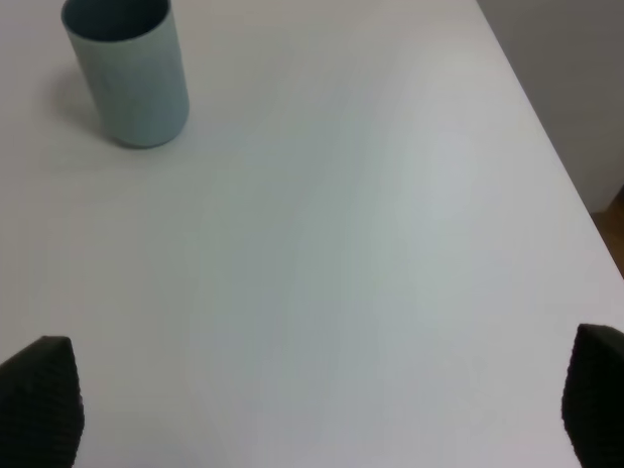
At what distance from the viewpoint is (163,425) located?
0.342m

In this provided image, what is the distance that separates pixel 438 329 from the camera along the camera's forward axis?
389 millimetres

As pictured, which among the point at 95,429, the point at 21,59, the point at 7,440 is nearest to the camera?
the point at 7,440

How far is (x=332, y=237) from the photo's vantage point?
0.431m

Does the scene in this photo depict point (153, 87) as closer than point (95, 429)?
No

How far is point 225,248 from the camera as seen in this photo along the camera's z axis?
0.419 metres

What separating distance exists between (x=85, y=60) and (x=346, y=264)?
21.7 cm

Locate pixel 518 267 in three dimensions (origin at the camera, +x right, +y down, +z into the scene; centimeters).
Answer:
(14.1, 2.3, 42.2)

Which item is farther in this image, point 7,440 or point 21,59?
point 21,59

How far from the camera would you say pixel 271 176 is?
0.464 meters

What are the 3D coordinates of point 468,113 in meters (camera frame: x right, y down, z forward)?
(0.131, -0.101, 0.519)

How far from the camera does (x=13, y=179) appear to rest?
0.447m

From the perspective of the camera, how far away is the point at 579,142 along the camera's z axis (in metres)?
1.093

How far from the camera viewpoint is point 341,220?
0.441 meters

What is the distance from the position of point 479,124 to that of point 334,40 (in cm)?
15.9

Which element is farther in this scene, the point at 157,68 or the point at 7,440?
the point at 157,68

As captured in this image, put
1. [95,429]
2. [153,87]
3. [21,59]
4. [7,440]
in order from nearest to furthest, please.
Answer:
[7,440], [95,429], [153,87], [21,59]

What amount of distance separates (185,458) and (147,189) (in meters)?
0.200

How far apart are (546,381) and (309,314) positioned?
0.148 m

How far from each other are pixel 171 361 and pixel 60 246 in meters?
0.118

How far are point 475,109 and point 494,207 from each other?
0.357ft

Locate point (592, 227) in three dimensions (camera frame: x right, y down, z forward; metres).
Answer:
(0.203, -0.005, 0.449)

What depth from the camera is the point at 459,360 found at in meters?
0.377
